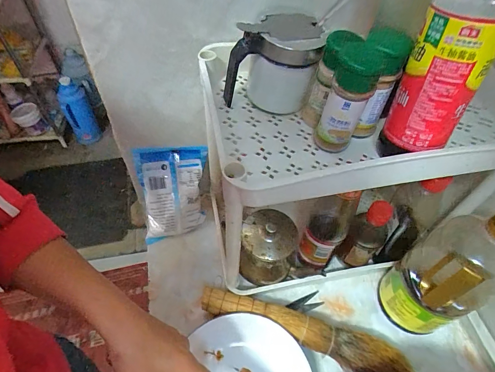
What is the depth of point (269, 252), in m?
0.442
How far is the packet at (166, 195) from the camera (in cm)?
54.7
